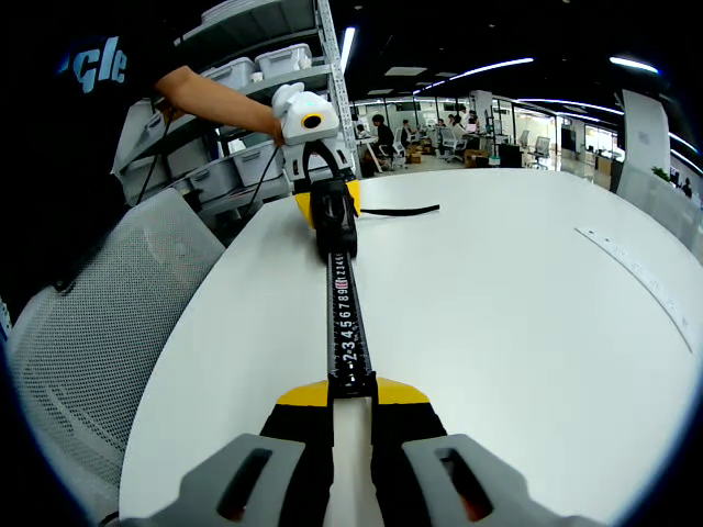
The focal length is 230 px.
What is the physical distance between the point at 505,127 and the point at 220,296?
21.330 ft

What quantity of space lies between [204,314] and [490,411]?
277 mm

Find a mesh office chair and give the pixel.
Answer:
(77, 318)

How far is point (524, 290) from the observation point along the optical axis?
0.169 metres

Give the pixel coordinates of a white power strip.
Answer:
[643,275]

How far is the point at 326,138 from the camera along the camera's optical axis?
11.04 inches

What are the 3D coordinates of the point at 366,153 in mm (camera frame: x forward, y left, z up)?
(3912, -206, 2198)

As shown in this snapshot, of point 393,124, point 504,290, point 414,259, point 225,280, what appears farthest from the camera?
point 393,124

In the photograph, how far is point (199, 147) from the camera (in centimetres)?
177.7

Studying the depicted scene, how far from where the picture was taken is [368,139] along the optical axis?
12.256 feet

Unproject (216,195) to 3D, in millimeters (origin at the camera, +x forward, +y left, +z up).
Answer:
(1207, 860, 471)

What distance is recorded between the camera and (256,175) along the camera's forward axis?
3.876 ft

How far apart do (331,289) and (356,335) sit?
5.7cm

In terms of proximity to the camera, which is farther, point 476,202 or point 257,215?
point 257,215

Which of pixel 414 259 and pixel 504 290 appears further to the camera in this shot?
pixel 414 259

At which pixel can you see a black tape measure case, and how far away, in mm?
(333, 214), 236 mm

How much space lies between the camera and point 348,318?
0.163 metres

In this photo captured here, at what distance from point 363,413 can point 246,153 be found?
1377 millimetres

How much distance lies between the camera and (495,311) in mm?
160

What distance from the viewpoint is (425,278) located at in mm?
211
